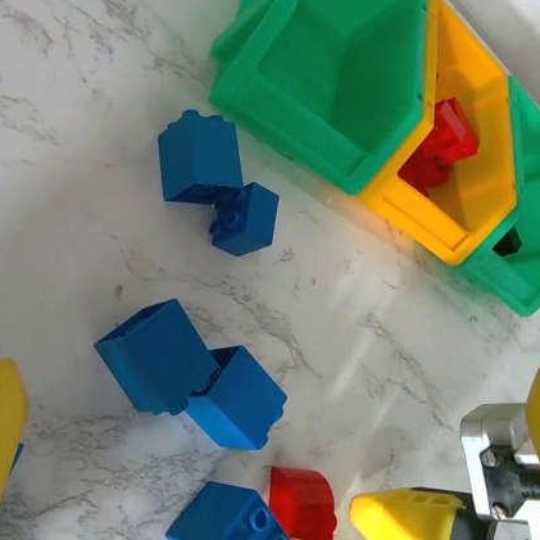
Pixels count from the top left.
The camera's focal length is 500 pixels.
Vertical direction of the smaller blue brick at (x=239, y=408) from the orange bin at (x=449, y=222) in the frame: down
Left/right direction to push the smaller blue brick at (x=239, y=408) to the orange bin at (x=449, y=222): right.
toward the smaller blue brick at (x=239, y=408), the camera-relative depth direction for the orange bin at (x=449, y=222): closer
